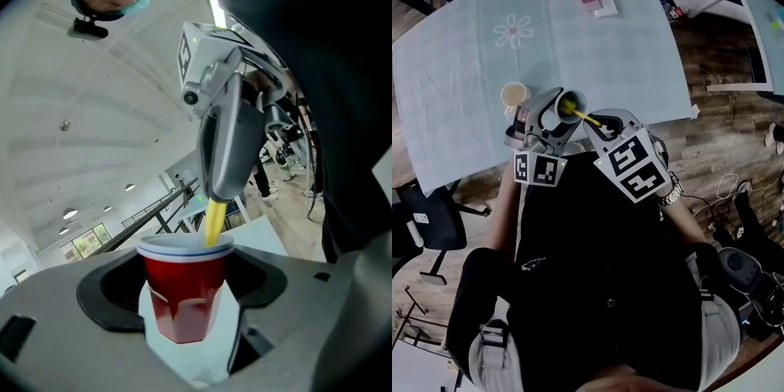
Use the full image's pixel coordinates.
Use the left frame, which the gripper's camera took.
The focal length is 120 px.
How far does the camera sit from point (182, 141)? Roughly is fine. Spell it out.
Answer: seventeen feet
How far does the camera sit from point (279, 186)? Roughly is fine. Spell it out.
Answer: eight feet
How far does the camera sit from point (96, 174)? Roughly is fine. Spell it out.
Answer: thirteen feet
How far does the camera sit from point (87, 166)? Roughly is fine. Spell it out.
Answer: ten feet
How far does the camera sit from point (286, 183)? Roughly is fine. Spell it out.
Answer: eight feet
